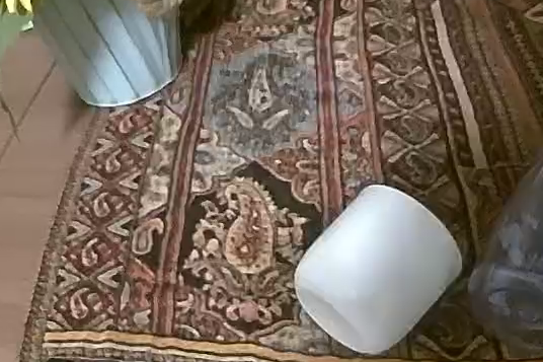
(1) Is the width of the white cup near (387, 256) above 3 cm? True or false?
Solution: true
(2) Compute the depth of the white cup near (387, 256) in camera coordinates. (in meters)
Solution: The range from the camera to the white cup near (387, 256) is 0.297 m.
